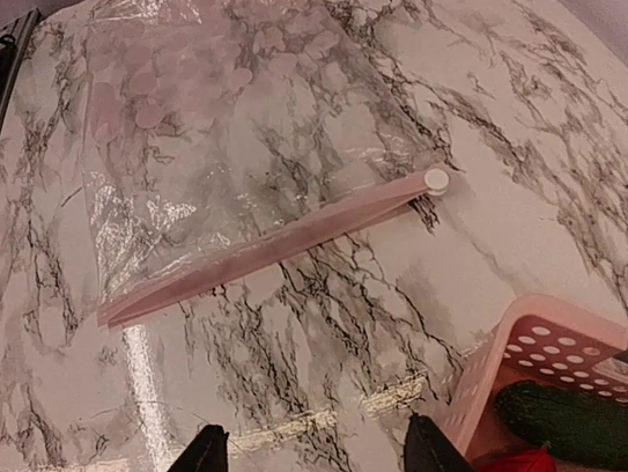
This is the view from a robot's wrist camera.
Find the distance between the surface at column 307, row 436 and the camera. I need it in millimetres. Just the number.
210
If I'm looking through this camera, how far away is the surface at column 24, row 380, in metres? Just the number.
0.233
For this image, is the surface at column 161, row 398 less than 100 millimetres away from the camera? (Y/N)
N
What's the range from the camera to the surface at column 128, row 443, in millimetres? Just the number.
212
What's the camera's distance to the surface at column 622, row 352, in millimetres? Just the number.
136
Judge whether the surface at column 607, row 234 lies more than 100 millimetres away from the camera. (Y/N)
Y
